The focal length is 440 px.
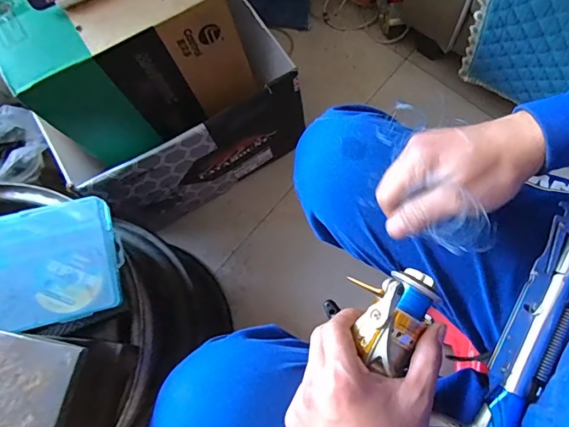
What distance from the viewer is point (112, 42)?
21.40 inches

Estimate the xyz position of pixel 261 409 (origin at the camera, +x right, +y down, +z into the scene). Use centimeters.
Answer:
(-1.5, 14.5, 33.3)

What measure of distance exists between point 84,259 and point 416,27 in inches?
29.91

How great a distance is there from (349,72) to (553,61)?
434mm

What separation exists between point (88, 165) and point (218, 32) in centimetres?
27.1

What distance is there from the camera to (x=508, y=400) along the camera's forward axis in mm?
302

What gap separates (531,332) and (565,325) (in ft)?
0.095

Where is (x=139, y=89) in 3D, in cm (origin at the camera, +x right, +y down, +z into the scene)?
(-19.1, -16.8, 61.4)

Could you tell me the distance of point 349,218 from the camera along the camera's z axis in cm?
40.1

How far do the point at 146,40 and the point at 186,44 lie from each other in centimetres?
5.5

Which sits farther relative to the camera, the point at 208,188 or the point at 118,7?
the point at 208,188

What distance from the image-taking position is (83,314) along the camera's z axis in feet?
1.526

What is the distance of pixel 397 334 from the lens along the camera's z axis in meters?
0.307

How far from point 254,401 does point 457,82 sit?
2.725 feet

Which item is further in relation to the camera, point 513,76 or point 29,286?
point 513,76

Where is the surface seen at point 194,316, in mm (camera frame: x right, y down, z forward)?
(-136, 161, 711)

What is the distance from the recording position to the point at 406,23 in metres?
0.882

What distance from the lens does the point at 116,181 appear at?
67.5 centimetres

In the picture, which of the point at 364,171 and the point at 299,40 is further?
the point at 299,40

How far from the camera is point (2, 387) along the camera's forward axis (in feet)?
1.178

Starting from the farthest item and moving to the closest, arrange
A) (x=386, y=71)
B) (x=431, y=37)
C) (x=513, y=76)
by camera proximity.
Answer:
(x=386, y=71)
(x=431, y=37)
(x=513, y=76)

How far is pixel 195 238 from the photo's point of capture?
2.897ft

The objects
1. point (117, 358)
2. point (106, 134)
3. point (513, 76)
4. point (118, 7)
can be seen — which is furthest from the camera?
point (513, 76)
